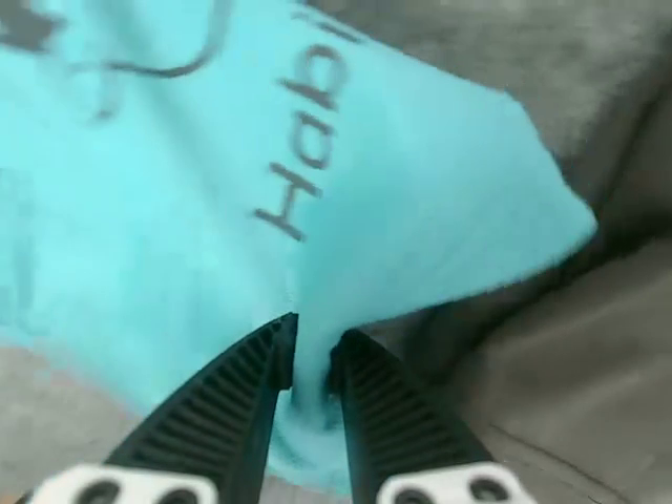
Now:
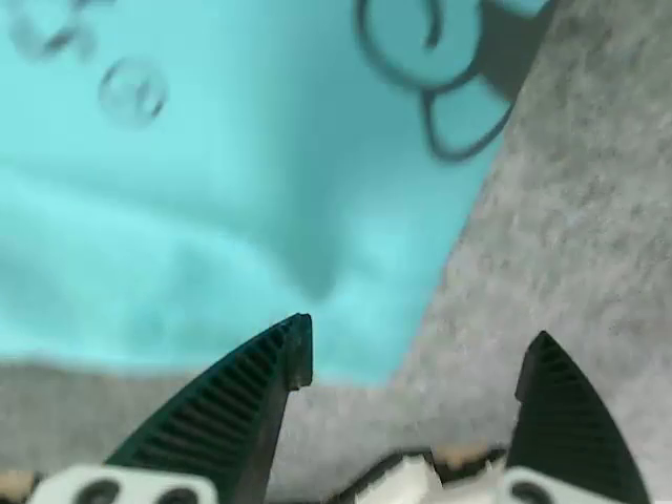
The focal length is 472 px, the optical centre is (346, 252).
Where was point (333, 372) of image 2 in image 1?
out of view
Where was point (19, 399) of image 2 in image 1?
out of view
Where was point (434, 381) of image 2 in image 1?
[26, 413]
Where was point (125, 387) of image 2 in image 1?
out of view
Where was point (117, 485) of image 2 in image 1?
on the gripper
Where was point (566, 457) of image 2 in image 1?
on the gripper
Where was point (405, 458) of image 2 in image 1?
out of view
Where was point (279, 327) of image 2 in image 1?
on the gripper
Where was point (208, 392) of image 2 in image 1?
on the gripper
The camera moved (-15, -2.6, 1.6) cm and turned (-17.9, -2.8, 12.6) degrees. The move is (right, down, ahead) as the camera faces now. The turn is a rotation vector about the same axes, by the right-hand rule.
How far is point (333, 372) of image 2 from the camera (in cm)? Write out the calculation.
In image 1: out of view, so can't triangulate
Depth by eye ≈ 19.2 cm
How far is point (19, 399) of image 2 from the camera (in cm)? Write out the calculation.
In image 1: out of view, so can't triangulate
Depth by eye ≈ 18.5 cm
